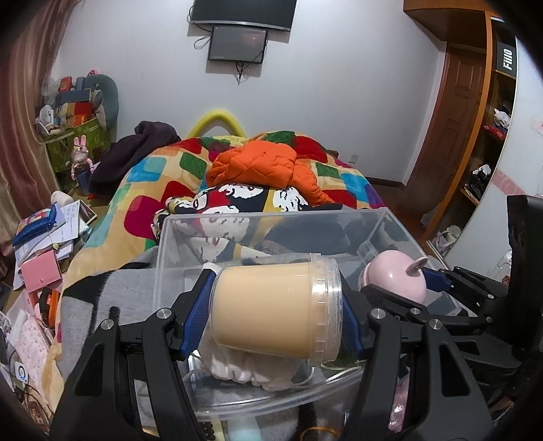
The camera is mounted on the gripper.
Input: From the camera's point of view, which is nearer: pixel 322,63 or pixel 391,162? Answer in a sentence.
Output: When pixel 322,63 and pixel 391,162 are compared by distance to the camera, the closer is pixel 322,63.
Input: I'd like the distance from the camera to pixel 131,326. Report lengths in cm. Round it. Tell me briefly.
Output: The z-distance from the camera to pixel 131,326 is 6 centimeters.
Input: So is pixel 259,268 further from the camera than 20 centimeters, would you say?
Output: no
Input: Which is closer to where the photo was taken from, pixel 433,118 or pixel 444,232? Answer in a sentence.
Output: Looking at pixel 433,118 and pixel 444,232, the camera sits closer to pixel 444,232.
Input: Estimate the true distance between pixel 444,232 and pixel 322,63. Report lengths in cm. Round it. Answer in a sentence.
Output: The actual distance between pixel 444,232 and pixel 322,63 is close to 163 centimeters.
